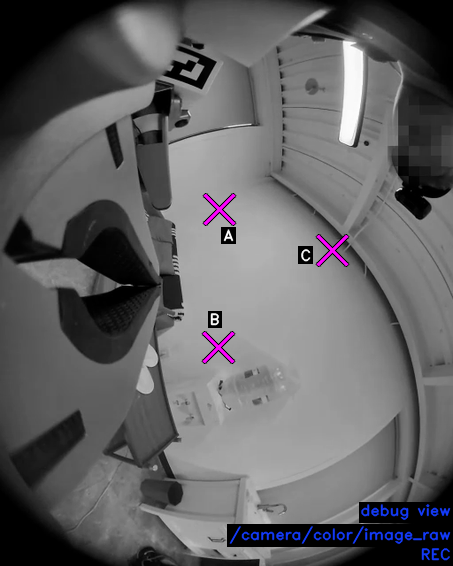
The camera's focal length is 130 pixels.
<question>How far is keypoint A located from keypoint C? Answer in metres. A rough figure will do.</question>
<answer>1.8 metres</answer>
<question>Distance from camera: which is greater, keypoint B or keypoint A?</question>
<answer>keypoint A</answer>
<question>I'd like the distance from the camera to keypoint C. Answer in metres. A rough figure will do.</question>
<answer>1.4 metres</answer>
